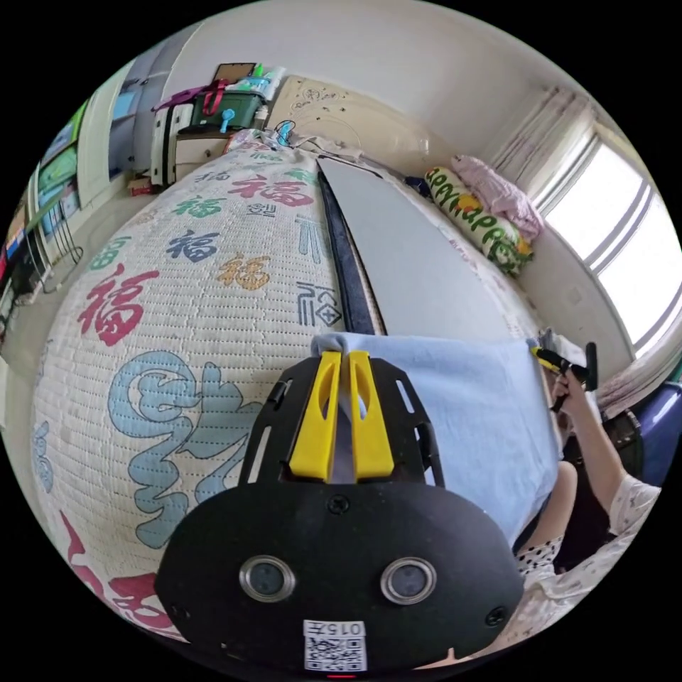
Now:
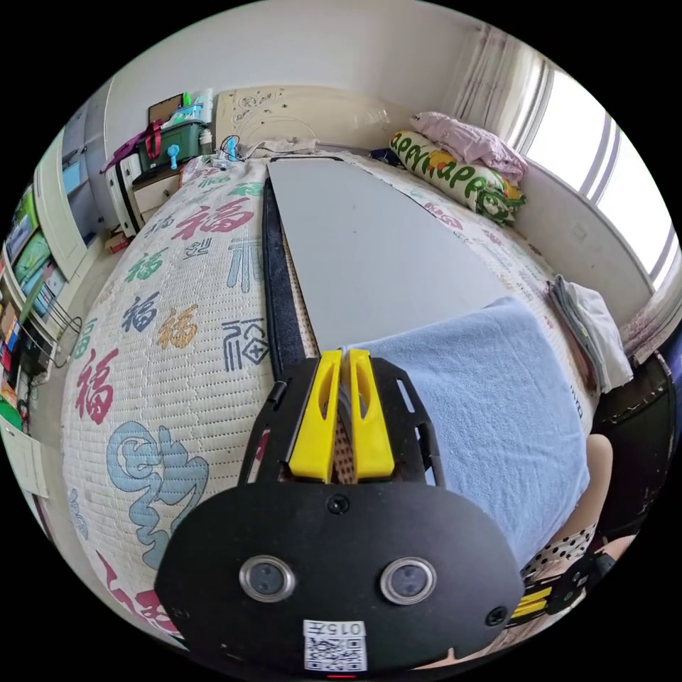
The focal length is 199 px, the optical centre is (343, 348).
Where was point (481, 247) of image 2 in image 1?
[490, 289]
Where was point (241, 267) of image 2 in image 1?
[310, 241]
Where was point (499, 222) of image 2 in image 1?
[505, 271]
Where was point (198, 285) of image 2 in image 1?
[268, 241]
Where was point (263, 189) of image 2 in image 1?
[317, 180]
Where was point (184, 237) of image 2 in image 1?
[243, 195]
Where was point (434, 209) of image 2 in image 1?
[457, 246]
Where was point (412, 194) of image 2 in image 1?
[440, 227]
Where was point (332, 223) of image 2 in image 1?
[385, 233]
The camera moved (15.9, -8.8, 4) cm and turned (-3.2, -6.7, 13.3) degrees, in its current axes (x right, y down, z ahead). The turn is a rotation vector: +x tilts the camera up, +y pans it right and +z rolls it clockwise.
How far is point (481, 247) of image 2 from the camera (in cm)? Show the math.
Same point in image 1: (490, 289)
Lens distortion: too large to triangulate
Estimated depth: about 77.9 cm
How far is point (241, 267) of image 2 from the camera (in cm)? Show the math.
Same point in image 1: (310, 241)
Lens distortion: too large to triangulate
Estimated depth: about 44.5 cm
